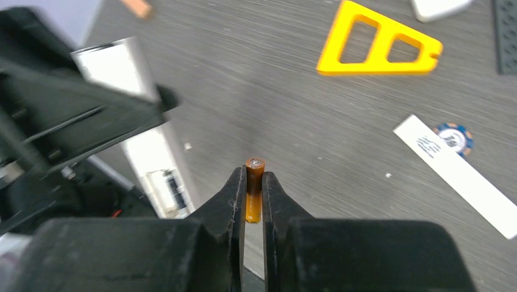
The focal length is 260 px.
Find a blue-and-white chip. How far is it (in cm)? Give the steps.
Location: (453, 133)
Endpoints: (448, 144), (465, 127)
Apparent span = sqrt((465 - 448)^2 + (144 - 127)^2) = 24 px
True span ≈ 2.5 cm
Depth = focal length * true span / apparent span = 260 * 2.5 / 24 = 27.1 cm
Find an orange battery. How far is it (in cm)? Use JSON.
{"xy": [255, 164], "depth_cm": 14.2}
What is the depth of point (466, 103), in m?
0.289
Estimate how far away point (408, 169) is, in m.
0.300
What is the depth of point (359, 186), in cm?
31.5
